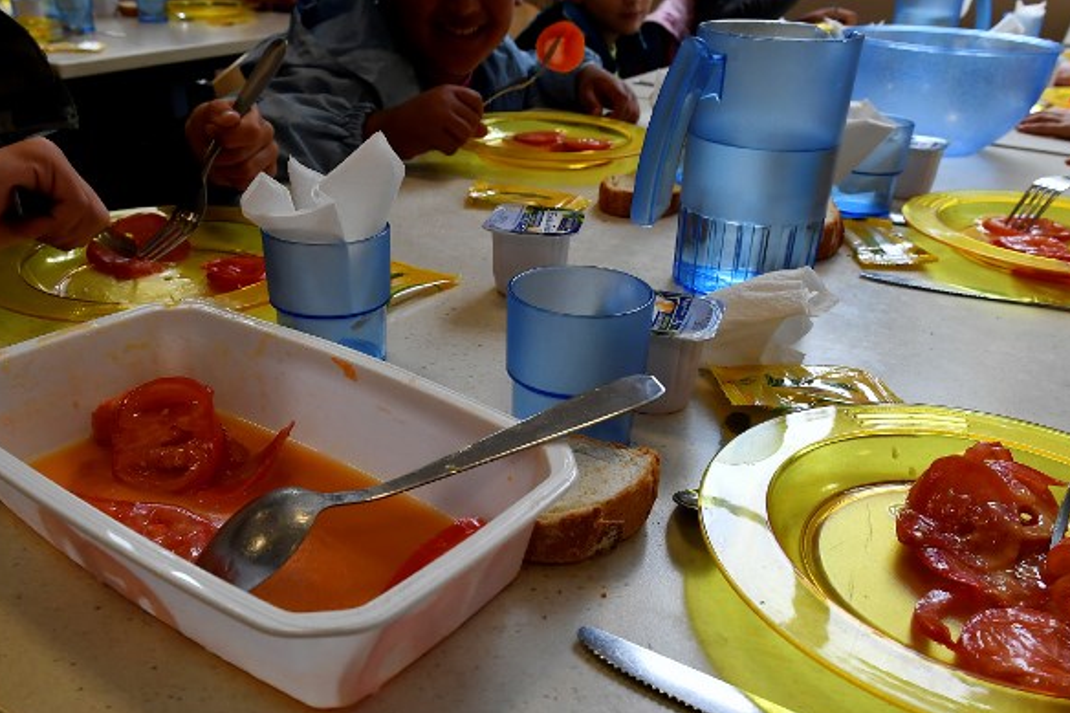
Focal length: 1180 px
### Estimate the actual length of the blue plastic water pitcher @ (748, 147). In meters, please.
close to 0.17 m

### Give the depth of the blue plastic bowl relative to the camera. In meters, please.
Its depth is about 1.02 m.

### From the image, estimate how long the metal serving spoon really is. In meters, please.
About 0.20 m.

